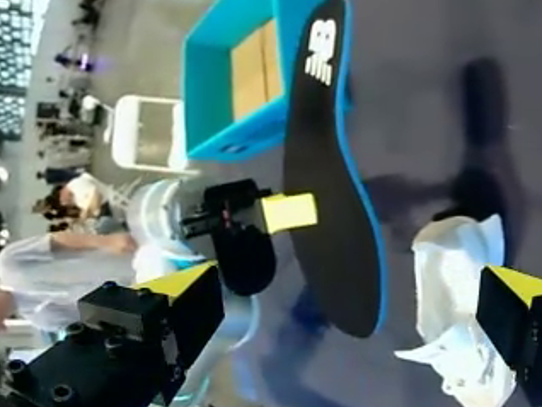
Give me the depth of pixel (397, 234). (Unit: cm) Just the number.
51.0
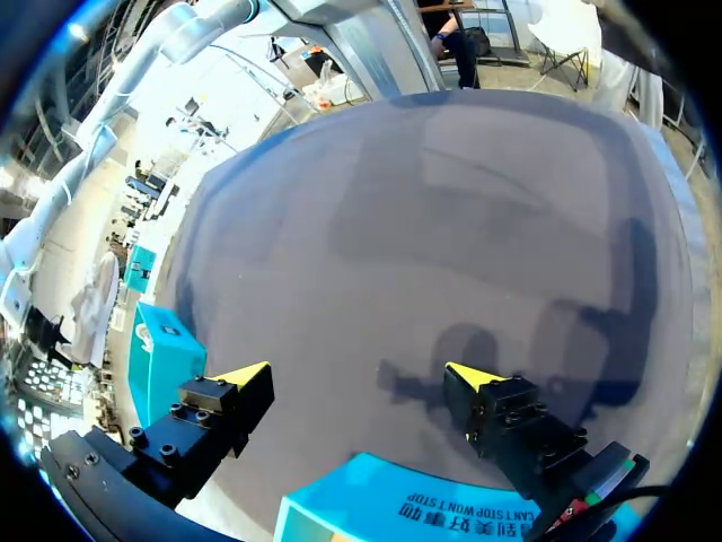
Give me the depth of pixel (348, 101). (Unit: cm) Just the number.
186.1
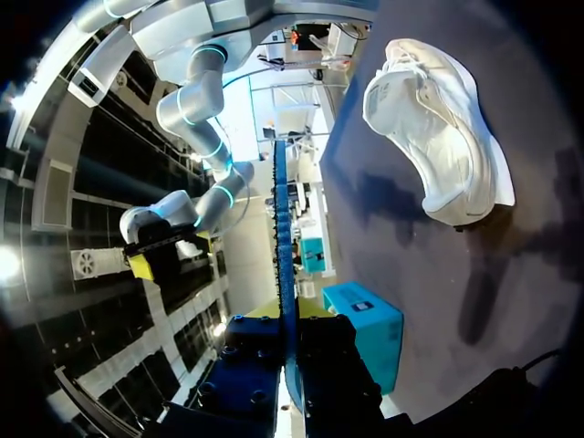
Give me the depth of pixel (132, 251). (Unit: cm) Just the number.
20.5
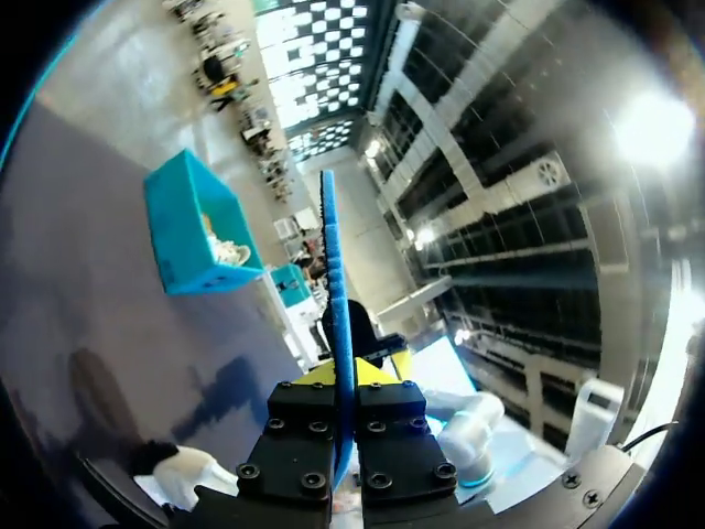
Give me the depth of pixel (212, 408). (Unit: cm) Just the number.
33.0
